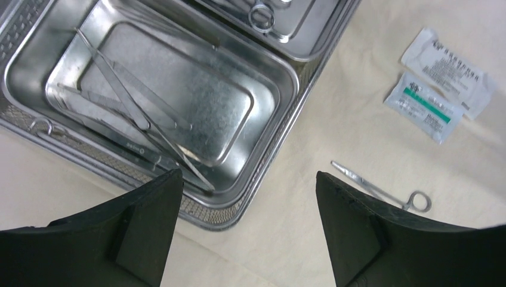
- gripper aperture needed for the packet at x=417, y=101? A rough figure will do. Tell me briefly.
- About 49 mm across.
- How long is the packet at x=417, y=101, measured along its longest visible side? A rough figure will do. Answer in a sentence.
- It's 94 mm long.
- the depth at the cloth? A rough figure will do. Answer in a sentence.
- It's 295 mm away.
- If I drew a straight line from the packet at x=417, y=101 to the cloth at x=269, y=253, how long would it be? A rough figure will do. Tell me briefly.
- Around 259 mm, point to point.
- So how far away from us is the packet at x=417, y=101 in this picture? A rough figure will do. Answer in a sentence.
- It's about 318 mm away.
